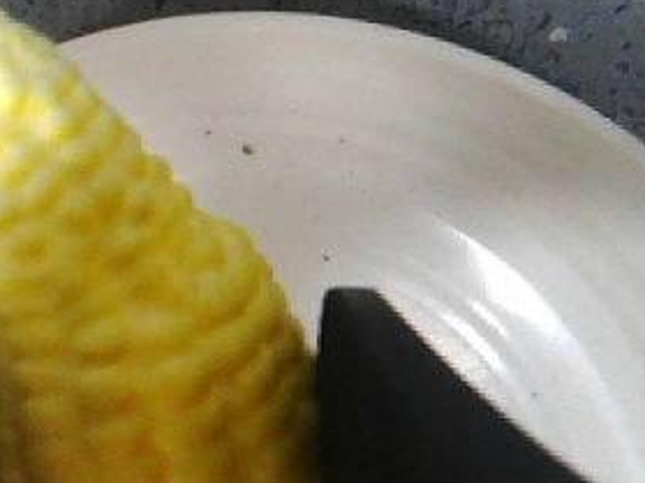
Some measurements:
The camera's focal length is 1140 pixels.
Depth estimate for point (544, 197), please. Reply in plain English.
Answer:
The estimated depth of point (544, 197) from the camera is 19.9 cm.
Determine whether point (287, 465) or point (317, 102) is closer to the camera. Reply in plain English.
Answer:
Between point (317, 102) and point (287, 465), the nearer to the camera turns out to be point (287, 465).
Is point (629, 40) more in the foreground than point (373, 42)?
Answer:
No
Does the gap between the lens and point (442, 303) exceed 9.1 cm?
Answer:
Yes
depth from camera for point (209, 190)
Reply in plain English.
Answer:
The camera is separated from point (209, 190) by 20.4 cm.
